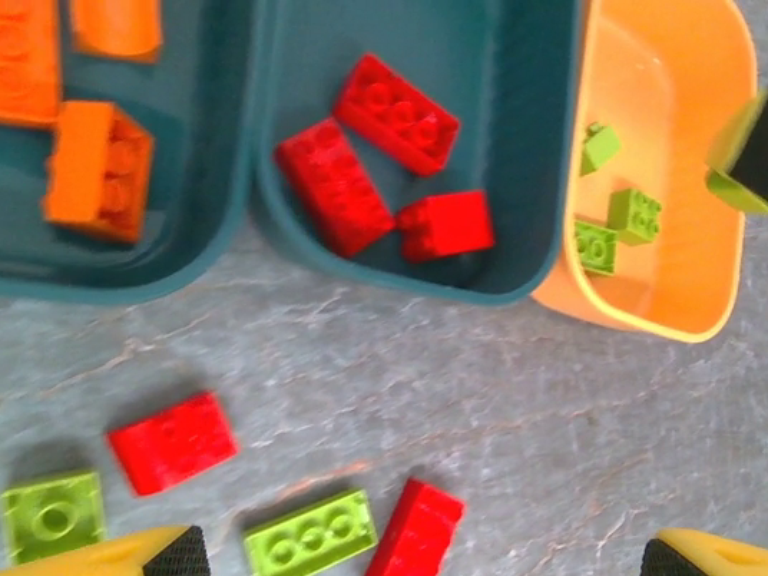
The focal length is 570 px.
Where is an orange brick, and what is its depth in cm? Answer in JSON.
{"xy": [101, 161], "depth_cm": 21.6}
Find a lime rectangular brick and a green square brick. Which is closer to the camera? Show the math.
Lime rectangular brick: pixel (314, 538), depth: about 28.9 cm
Green square brick: pixel (53, 516), depth: about 22.3 cm
Compare the depths: 22.3 < 28.9
Closer: green square brick
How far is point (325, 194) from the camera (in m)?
0.279
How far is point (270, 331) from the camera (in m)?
0.287
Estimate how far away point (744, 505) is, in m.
0.498
